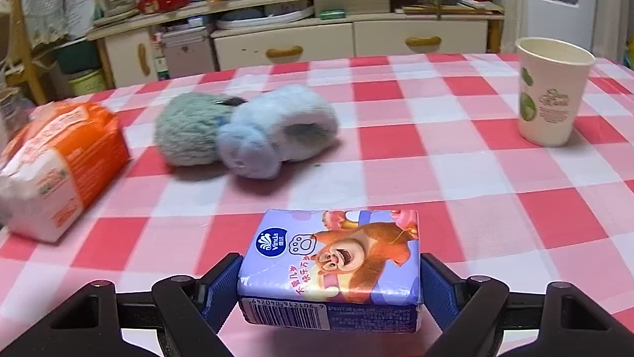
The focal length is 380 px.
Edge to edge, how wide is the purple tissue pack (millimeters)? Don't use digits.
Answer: Fifty-nine millimetres
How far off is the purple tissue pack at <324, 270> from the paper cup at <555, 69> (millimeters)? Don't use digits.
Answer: Two hundred thirty-four millimetres
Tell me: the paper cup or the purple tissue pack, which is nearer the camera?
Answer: The purple tissue pack
